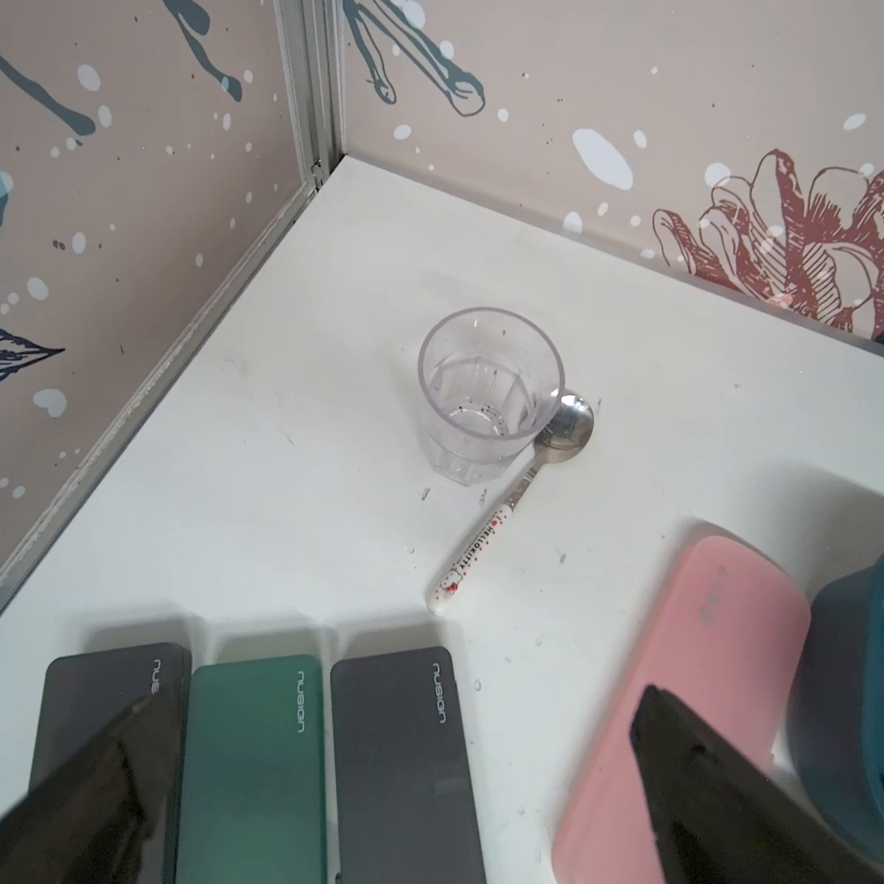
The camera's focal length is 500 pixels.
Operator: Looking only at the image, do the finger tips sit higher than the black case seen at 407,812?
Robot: yes
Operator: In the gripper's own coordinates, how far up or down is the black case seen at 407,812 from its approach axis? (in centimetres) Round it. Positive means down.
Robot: 18
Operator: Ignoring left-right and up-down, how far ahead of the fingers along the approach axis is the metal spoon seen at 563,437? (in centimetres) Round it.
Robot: 24
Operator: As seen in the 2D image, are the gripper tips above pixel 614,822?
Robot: yes
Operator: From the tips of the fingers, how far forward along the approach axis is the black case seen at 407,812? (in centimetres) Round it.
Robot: 8
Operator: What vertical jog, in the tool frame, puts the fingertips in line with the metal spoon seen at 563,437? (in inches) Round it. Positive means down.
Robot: 3
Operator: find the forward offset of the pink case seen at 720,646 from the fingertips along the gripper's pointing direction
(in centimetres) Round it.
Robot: 14
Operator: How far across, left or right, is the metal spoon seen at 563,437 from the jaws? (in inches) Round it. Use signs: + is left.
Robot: -4
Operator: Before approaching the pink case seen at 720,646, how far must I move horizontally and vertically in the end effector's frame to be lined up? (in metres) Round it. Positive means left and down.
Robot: (-0.19, 0.15)
